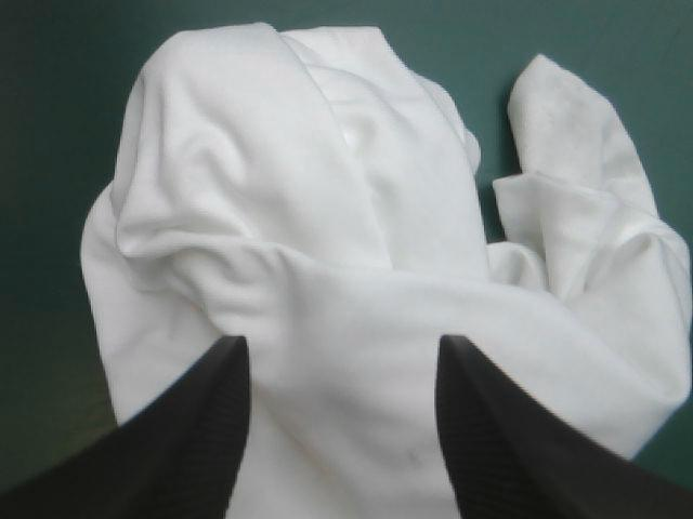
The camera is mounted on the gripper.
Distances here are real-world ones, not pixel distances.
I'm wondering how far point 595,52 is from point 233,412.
228mm
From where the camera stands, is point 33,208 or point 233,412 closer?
Point 233,412
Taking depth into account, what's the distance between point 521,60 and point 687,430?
181mm
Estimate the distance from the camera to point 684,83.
246mm
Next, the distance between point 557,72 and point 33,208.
233mm
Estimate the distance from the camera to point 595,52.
245mm
